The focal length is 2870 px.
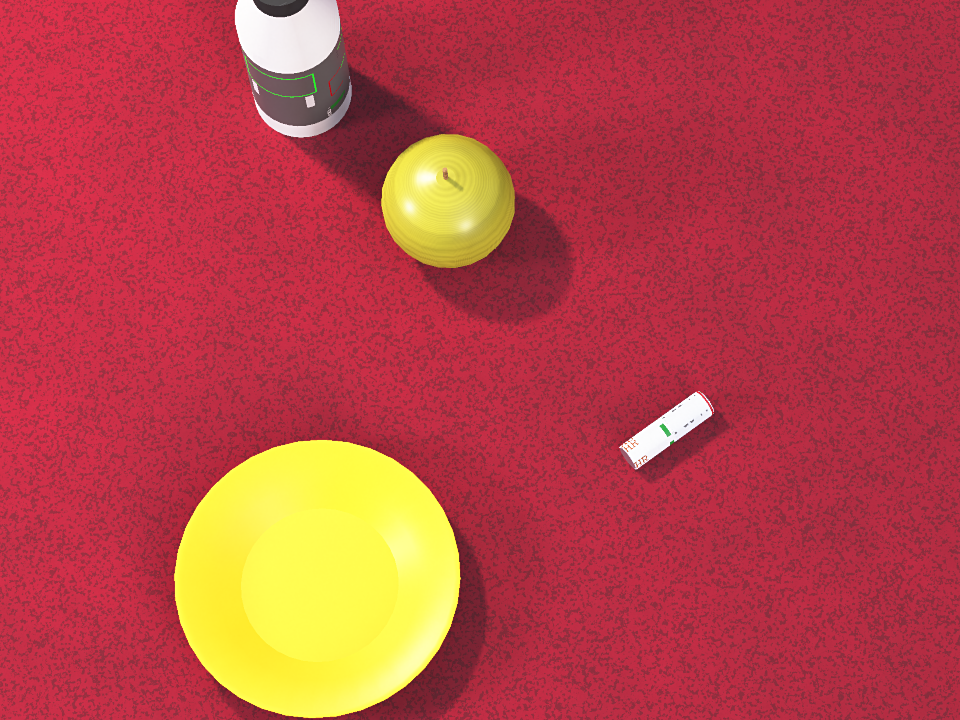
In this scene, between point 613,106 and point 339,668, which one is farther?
point 613,106

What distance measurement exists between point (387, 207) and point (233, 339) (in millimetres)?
108

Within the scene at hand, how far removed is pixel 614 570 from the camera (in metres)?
1.441

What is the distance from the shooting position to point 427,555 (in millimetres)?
1433

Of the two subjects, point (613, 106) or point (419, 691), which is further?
point (613, 106)

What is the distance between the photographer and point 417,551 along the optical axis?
1.437m

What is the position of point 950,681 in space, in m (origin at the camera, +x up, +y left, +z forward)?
(-0.159, -0.232, 1.418)

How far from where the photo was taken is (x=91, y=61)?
1.541 meters

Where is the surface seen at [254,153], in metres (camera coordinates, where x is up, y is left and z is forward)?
(0.109, 0.119, 1.521)

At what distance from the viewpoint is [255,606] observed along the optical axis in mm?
1437

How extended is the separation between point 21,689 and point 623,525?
31.2 centimetres

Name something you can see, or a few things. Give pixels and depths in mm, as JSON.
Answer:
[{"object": "battery", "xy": [667, 429], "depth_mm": 1450}]

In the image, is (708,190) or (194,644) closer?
(194,644)

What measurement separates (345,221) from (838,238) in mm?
257

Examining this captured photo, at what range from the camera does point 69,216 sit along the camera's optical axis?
1.512m

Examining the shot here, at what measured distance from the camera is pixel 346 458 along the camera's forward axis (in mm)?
1447

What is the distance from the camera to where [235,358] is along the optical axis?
4.868 feet

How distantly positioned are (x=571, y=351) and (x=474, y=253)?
2.89 inches
